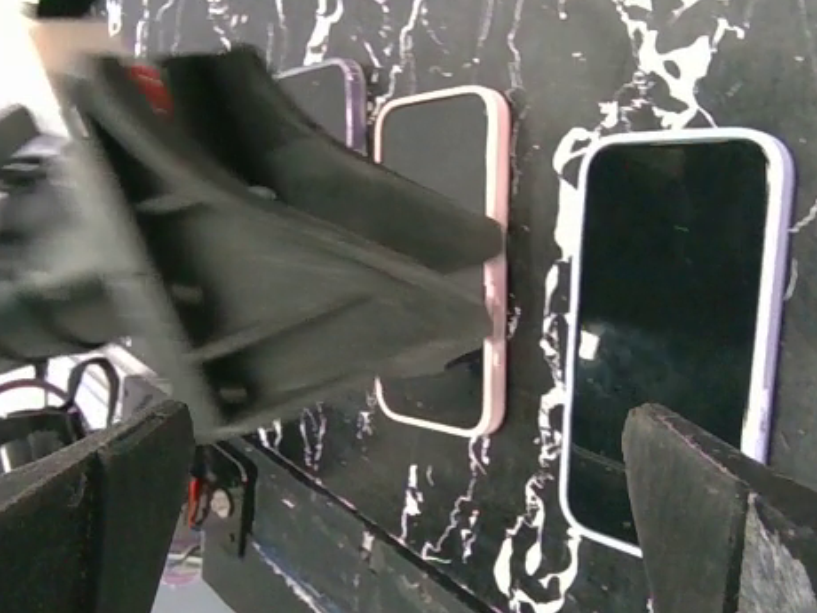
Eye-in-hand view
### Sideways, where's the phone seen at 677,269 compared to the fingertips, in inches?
3.5 inches right.

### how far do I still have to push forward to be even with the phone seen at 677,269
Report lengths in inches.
4.0 inches.

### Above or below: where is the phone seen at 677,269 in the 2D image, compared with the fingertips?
Above.

